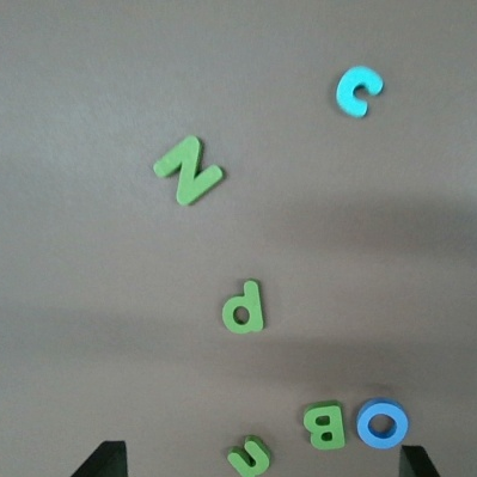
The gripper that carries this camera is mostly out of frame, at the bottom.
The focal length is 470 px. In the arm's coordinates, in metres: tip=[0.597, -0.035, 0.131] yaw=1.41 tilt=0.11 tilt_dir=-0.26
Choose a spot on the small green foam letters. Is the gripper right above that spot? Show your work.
Small green foam letters: at (246, 307)
Going straight down, the gripper lands at: (279, 348)
Gap right in the picture ≈ -0.018 m
Gap up in the picture ≈ 0.029 m
Picture right, in the arm's axes = (cos(yaw), sin(yaw)) = (cos(1.41), sin(1.41)) = (0.160, 0.987)
Picture up, in the arm's axes = (-sin(yaw), cos(yaw)) = (-0.987, 0.160)
Move = gap right × picture right + gap up × picture up = -0.018 × (0.160, 0.987) + 0.029 × (-0.987, 0.160) = (-0.032, -0.013) m
New position = tip + move = (0.597, -0.035) + (-0.032, -0.013) = (0.565, -0.048) m
Distance to move = √((-0.032)² + (-0.013)²) = 0.035 m
Lined up (within 0.02 m)? 0.035 ≥ 0.02, so no
